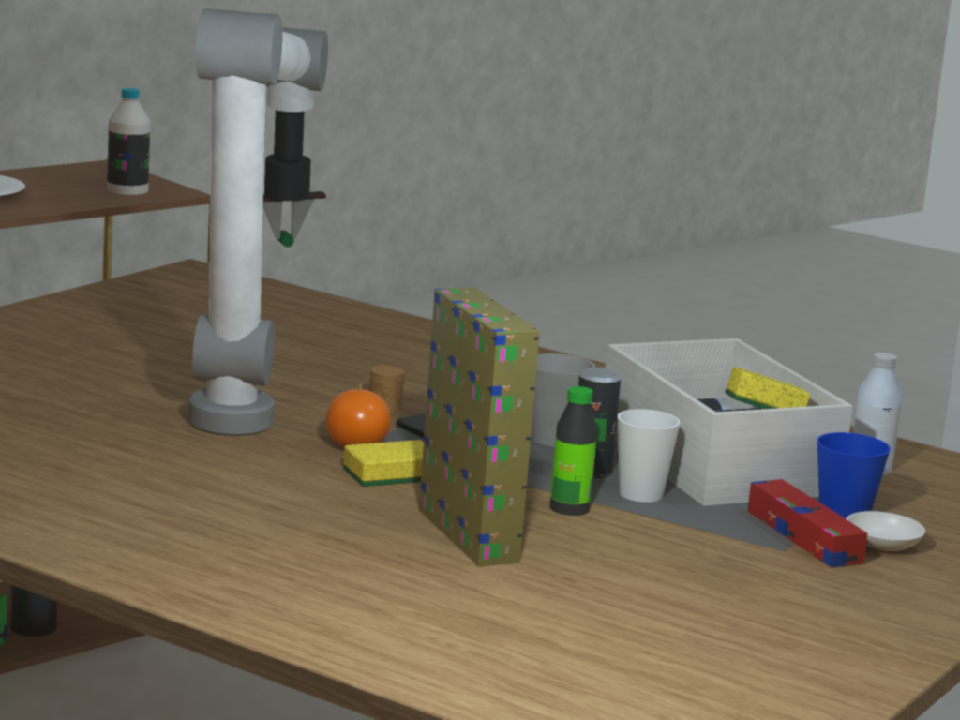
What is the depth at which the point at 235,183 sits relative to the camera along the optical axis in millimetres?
2776

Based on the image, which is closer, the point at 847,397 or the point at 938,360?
the point at 847,397

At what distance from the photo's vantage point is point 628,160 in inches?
265.40

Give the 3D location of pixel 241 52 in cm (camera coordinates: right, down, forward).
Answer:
(-28.9, -37.2, 269.3)

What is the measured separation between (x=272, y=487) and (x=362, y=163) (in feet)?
11.04

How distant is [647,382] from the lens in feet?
9.48

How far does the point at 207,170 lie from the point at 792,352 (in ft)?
5.37

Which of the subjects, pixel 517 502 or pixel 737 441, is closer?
pixel 517 502

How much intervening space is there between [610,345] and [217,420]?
0.54 m

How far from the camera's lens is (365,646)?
7.501 ft

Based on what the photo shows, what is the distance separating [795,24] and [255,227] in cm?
458.1

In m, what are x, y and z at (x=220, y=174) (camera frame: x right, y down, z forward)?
(-0.324, -0.231, 2.776)

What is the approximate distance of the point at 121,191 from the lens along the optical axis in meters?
3.74

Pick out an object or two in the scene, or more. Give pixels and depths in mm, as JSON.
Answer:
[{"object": "cup", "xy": [645, 453], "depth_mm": 2735}]

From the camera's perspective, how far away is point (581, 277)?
6.60 m

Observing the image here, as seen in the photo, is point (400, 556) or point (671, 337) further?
point (671, 337)

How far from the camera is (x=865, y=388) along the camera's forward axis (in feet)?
9.56

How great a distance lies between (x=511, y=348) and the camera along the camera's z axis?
2451 mm
